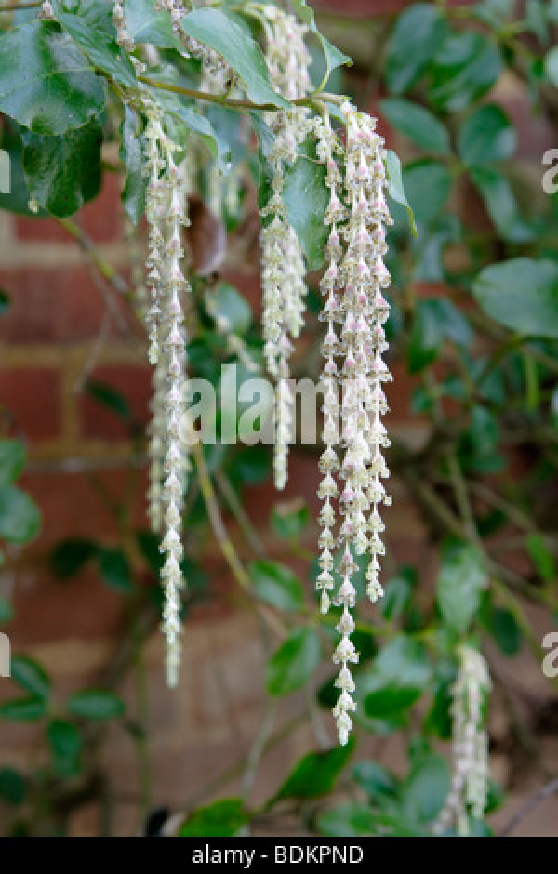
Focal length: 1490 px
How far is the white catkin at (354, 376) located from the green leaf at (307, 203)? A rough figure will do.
6 cm
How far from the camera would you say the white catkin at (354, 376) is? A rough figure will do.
48 cm
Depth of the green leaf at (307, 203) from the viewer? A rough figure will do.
49 cm
